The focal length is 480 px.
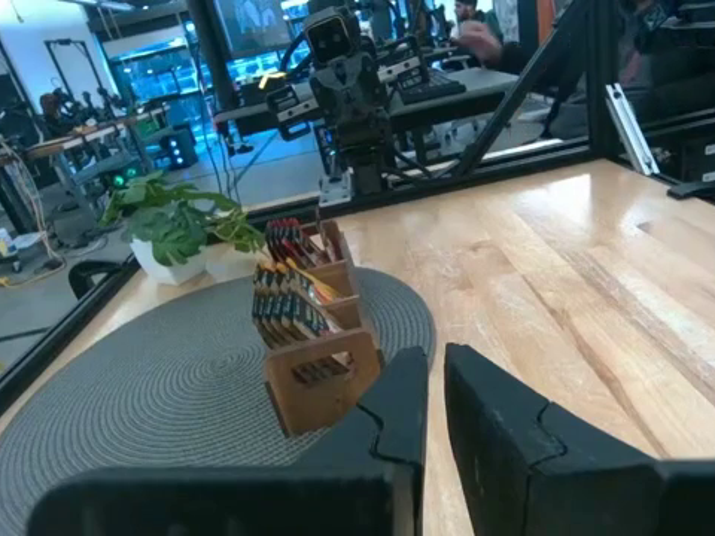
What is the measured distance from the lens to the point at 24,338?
2609 millimetres

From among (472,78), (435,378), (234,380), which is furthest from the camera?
(472,78)

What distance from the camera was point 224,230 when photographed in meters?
0.620

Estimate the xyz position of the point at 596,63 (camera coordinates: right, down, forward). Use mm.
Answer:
(341, -292, 667)

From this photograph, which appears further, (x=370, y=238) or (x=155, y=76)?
(x=155, y=76)

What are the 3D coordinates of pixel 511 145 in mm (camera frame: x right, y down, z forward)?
(270, -214, 829)

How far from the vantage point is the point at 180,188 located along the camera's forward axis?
60.6cm

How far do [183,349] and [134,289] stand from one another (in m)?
0.229

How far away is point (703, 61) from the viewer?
28.15 inches

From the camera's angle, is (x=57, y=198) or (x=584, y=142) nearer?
(x=584, y=142)

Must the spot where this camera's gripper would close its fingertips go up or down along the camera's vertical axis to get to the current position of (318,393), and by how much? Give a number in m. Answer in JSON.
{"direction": "down", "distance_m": 0.065}

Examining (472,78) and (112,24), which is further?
(112,24)

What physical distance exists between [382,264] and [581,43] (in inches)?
18.40

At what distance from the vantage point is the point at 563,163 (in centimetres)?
71.9

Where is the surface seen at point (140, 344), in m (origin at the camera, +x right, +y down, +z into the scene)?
(-0.223, 0.080, 0.510)

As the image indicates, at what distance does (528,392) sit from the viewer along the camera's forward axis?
3.06 inches

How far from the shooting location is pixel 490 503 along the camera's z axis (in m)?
0.073

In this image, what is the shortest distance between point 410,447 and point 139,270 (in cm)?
74.6

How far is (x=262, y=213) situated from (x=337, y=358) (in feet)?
1.710

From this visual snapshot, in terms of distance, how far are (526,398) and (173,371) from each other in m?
0.426

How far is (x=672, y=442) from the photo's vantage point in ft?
0.828

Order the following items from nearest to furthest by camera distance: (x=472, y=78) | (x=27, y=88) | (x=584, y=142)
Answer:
1. (x=584, y=142)
2. (x=472, y=78)
3. (x=27, y=88)

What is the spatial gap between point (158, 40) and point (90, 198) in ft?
4.779

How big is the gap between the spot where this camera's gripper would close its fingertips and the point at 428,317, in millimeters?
322

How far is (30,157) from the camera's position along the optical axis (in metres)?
3.445

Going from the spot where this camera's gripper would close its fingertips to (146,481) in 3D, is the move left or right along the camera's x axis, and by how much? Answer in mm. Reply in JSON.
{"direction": "left", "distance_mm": 32}

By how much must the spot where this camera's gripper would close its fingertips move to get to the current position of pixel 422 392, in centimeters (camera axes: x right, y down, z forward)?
(-0.5, 0.1, -2.8)
